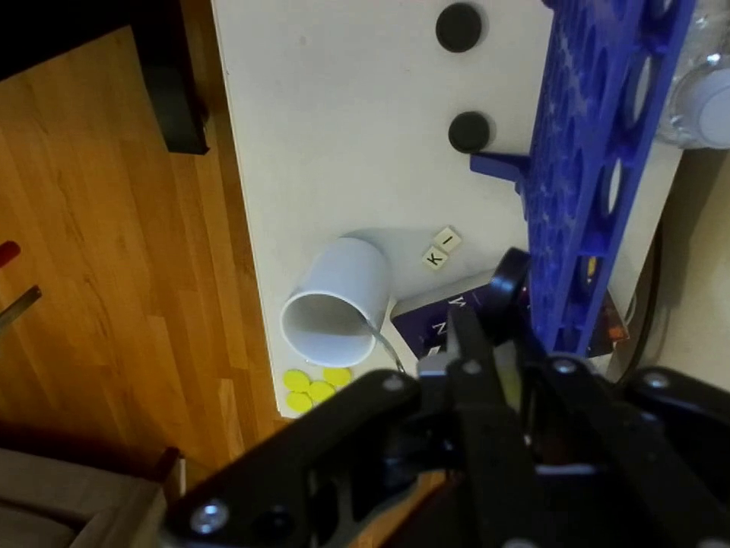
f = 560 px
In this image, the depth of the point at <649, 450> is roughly 3.5 inches.
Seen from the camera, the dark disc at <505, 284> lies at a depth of 6.4 inches.
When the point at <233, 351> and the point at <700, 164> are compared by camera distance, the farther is the point at <233, 351>.
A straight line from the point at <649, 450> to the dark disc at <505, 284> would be 3.0 inches long.
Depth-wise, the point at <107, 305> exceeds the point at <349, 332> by 41.9 inches.
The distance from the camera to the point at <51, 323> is 64.6 inches.
